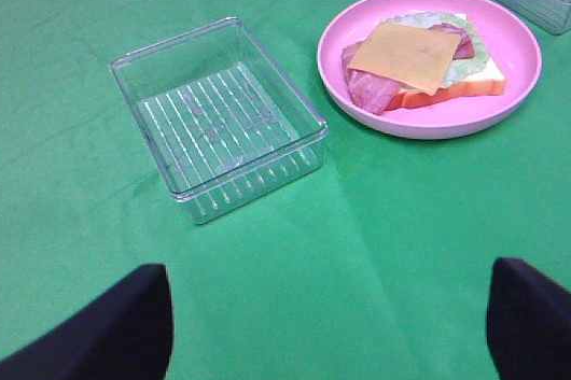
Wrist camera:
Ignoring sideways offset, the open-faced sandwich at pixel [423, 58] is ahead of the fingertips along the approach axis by forty centimetres.
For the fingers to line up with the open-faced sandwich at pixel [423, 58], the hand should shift ten centimetres to the right.
